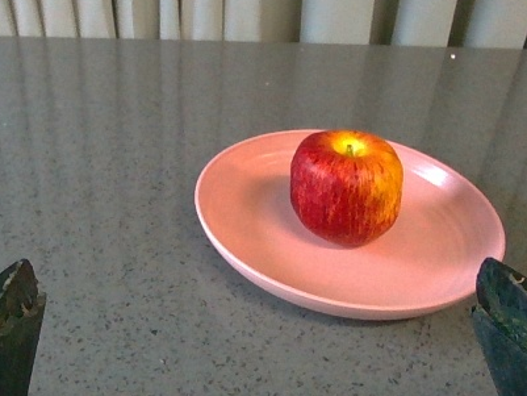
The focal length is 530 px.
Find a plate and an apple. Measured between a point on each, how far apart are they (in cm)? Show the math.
Plate: at (418, 270), depth ≈ 31.8 cm
Apple: at (346, 188), depth ≈ 30.4 cm
Offset in the image plane ≈ 7.0 cm
Depth offset = 31.8 - 30.4 = 1.4 cm
Distance = √(offset in the image plane² + depth offset²) = √(7.0² + 1.4²) = 7.1 cm
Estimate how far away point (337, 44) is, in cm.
72.3
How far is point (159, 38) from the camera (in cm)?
74.1
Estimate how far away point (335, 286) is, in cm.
30.6
